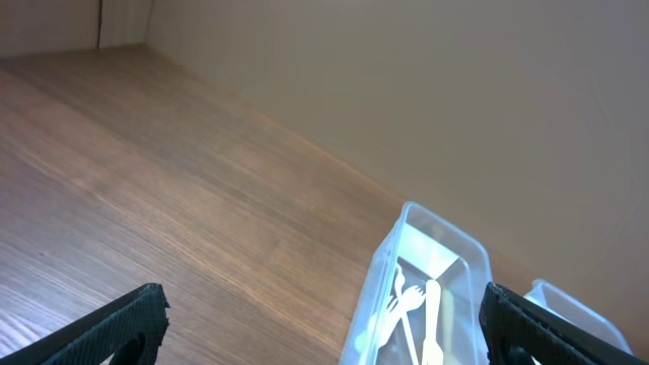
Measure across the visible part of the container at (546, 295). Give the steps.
Physical size ≈ 13.5 cm
Edge pixels: (532, 288), (624, 338)
Apparent size = √((624 − 532)² + (338 − 288)²) = 105 px
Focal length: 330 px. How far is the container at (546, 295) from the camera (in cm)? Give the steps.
Depth = focal length × physical size ÷ apparent size = 330 × 13.5 ÷ 105 = 42.4 cm
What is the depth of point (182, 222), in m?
0.383
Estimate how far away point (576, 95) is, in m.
0.490
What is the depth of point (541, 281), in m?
0.452
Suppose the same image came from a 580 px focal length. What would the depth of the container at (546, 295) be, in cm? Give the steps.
Depth = focal length × physical size ÷ apparent size = 580 × 13.5 ÷ 105 = 74.6 cm
